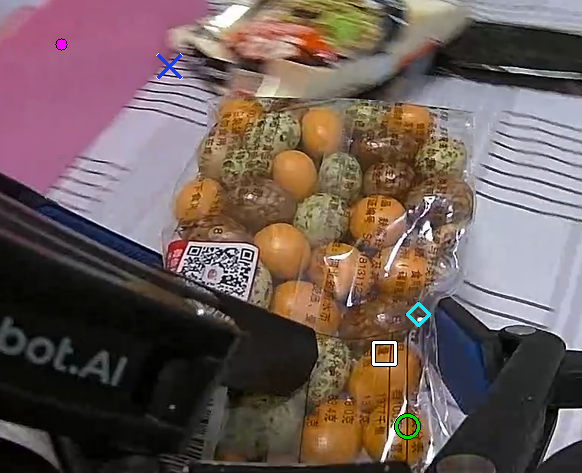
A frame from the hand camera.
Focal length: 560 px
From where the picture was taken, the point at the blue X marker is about 0.428 m away.
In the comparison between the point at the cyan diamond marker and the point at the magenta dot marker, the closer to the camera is the point at the cyan diamond marker.
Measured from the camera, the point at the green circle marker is 0.120 m away.
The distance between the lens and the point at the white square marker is 0.128 m.
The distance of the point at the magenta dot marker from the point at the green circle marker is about 0.320 m.
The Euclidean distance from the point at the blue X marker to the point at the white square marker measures 0.360 m.
